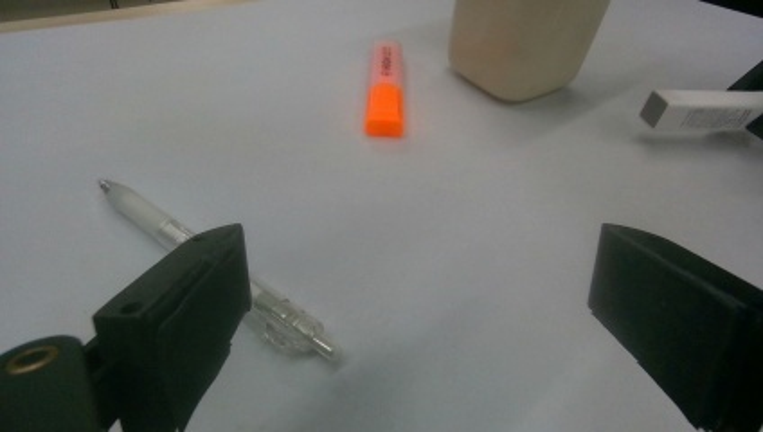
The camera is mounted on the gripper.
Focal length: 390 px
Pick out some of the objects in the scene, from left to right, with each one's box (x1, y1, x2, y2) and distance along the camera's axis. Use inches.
1. white pen: [99, 180, 340, 360]; 5.9 in
2. orange highlighter: [365, 40, 405, 137]; 9.4 in
3. beige container: [450, 0, 610, 101]; 9.8 in

